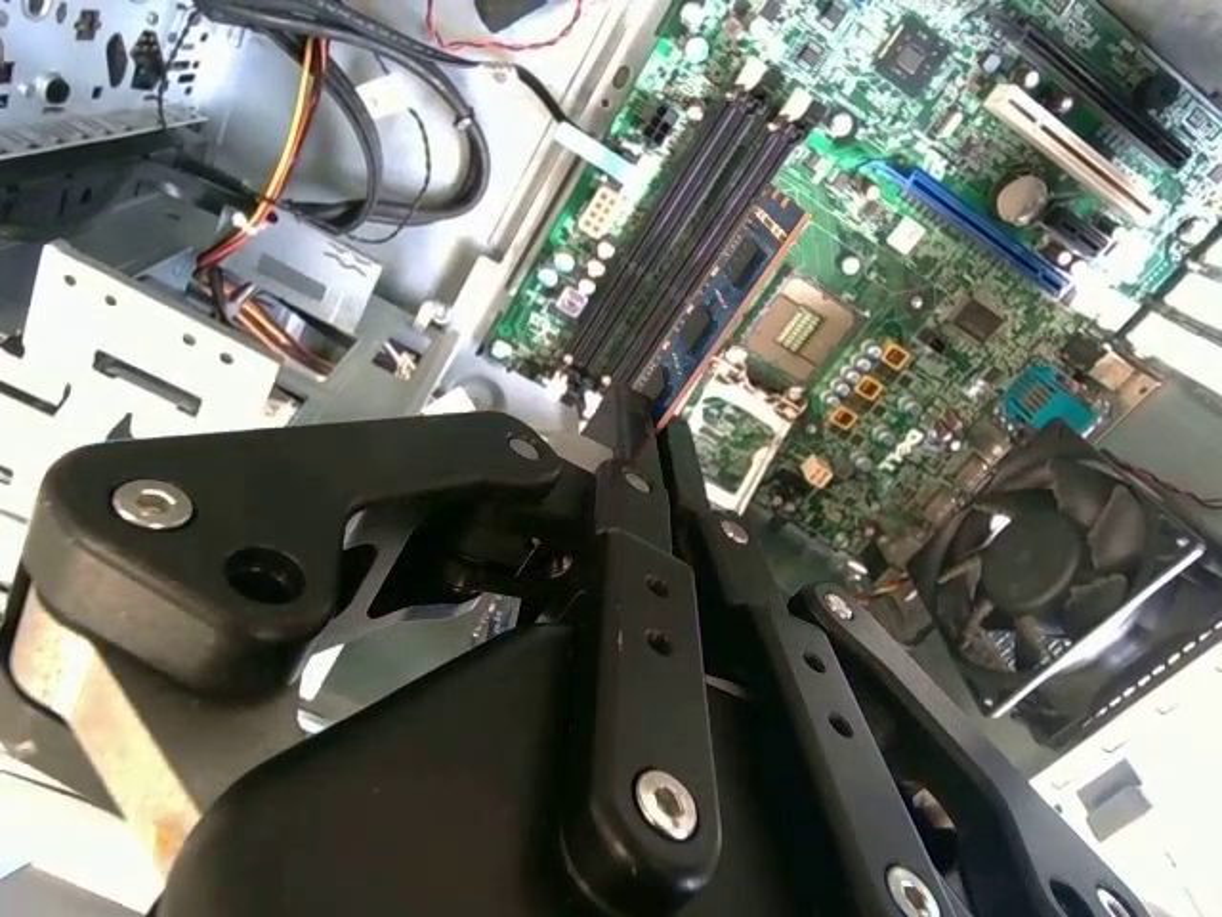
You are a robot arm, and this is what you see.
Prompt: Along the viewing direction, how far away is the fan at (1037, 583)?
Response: 28.0 cm

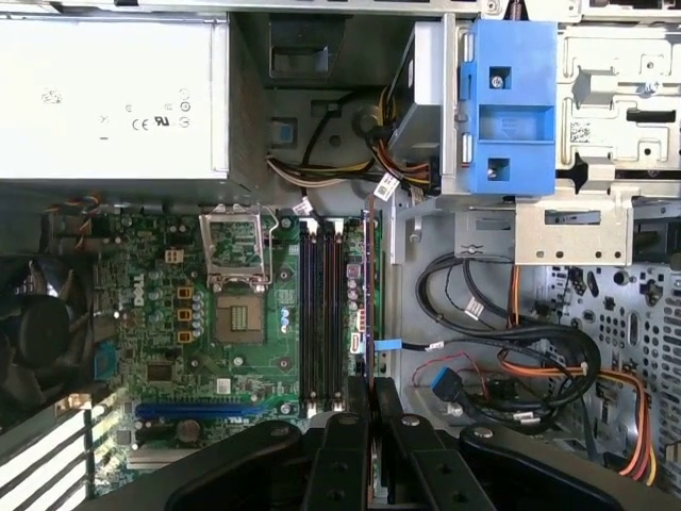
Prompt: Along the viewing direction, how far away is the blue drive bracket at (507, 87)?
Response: 20.1 cm

